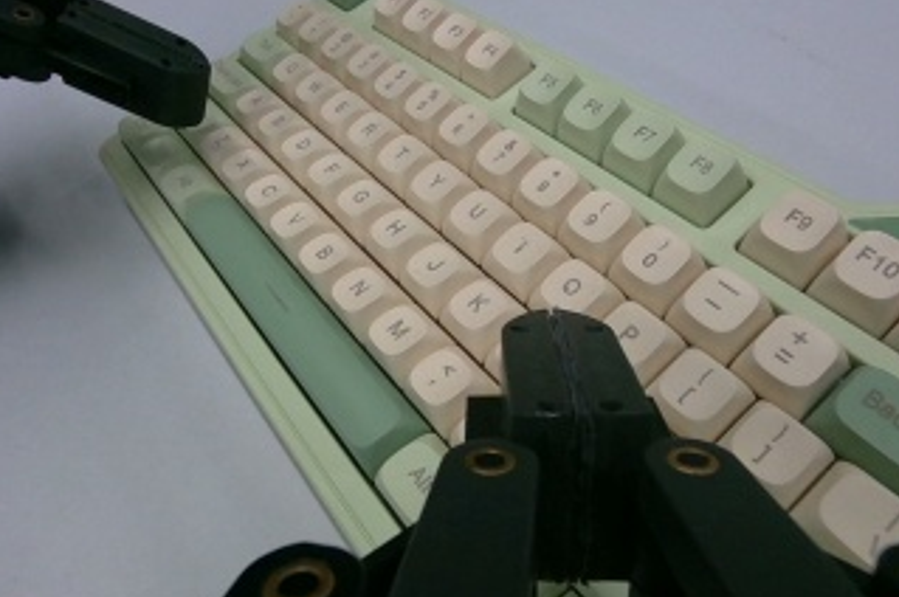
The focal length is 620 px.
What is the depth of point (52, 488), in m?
0.182
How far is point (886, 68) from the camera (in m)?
0.216
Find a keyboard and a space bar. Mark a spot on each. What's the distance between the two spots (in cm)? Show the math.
Keyboard: pixel (421, 184), depth ≈ 18.1 cm
Space bar: pixel (376, 423), depth ≈ 14.2 cm
Difference in the image plane ≈ 6.4 cm
Depth difference = 18.1 - 14.2 = 3.9 cm
Distance = √(difference in the image plane² + depth difference²) = √(6.4² + 3.9²) = 7.5 cm
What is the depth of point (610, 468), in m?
0.073
